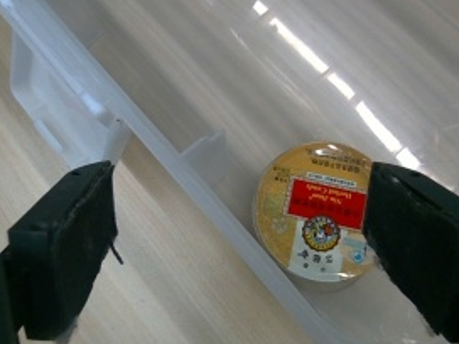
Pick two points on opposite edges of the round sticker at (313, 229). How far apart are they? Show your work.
Physical span ≈ 6.7 cm
Edges: (310, 144), (315, 280)
Span in pixels = √((315 - 310)² + (280 - 144)²) = 136 px
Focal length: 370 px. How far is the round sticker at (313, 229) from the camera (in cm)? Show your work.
Distance = focal length · physical span / span in pixels = 370 · 6.7 / 136 = 18.2 cm
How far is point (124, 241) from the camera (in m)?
0.213
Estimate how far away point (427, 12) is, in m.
0.224
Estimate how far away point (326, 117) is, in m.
0.217
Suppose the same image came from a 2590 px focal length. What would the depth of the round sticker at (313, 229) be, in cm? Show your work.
Distance = focal length · physical span / span in pixels = 2590 · 6.7 / 136 = 127.6 cm
